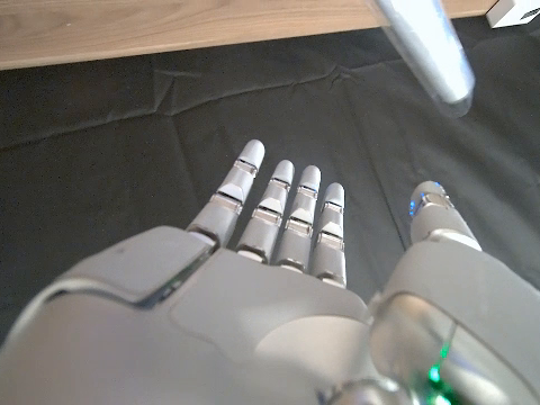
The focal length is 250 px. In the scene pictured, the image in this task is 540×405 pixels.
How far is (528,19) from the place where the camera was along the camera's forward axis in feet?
2.083

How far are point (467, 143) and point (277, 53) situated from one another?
50.6 centimetres

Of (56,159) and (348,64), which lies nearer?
(56,159)

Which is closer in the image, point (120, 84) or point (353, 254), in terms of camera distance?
point (353, 254)

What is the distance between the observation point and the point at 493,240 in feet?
1.649

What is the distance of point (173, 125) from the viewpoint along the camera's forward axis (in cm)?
54.8

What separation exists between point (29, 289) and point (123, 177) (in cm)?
22.8

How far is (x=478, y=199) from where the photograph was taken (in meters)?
0.525

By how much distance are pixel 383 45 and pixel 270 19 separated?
30.4 centimetres

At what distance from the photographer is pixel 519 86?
23.59 inches

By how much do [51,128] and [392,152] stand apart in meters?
0.686

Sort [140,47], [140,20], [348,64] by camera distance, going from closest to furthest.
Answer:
[140,20]
[140,47]
[348,64]

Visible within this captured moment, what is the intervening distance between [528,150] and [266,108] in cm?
67.5

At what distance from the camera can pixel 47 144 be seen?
0.538 meters

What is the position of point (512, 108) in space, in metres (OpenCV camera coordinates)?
(0.649, -0.234, 0.583)

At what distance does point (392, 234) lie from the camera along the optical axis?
0.506 metres

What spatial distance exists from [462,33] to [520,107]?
24.7 cm

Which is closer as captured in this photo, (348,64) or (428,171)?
(428,171)

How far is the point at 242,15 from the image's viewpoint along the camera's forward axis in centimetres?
50.8

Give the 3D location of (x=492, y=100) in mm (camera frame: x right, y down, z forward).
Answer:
(590, -252, 588)

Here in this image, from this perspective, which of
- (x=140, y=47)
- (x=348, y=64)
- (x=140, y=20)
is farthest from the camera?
(x=348, y=64)

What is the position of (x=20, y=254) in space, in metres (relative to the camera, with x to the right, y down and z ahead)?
(-0.423, 0.085, 0.506)

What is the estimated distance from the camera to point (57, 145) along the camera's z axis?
53.8cm
